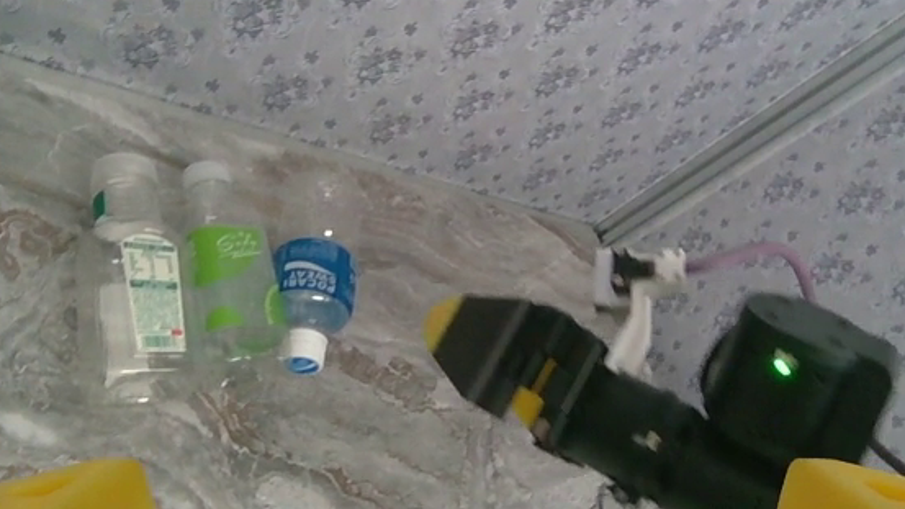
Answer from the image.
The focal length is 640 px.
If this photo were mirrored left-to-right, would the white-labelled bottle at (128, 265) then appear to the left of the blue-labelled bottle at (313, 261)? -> No.
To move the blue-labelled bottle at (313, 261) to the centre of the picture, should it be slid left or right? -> Right.
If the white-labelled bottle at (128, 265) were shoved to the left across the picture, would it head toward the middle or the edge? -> The edge.
